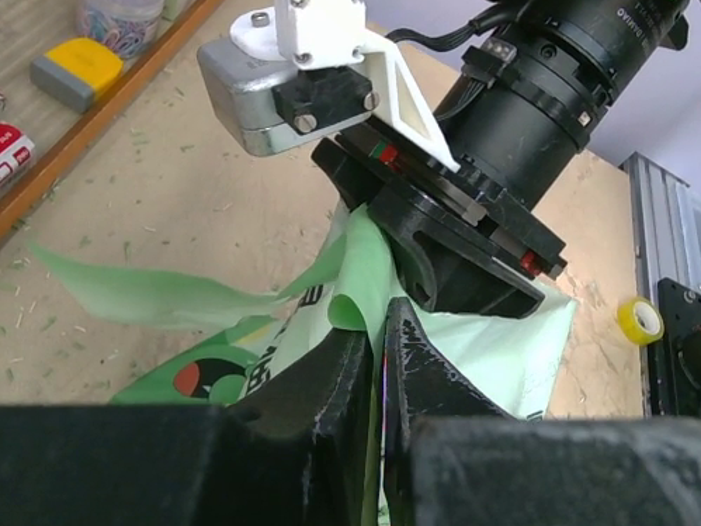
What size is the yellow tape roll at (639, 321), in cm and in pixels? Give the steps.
Real span ≈ 4.7 cm
Edges: (629, 299), (651, 342)
Apparent span = √((651 - 629)² + (342 - 299)²) = 48 px
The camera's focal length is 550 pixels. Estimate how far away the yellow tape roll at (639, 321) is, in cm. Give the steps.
Distance = focal length · real span / apparent span = 550 · 4.7 / 48 = 53.9 cm
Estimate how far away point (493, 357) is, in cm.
20.8
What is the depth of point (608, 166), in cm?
70.8
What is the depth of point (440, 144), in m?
0.180
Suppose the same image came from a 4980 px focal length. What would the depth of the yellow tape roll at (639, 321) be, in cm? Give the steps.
Distance = focal length · real span / apparent span = 4980 · 4.7 / 48 = 487.6 cm
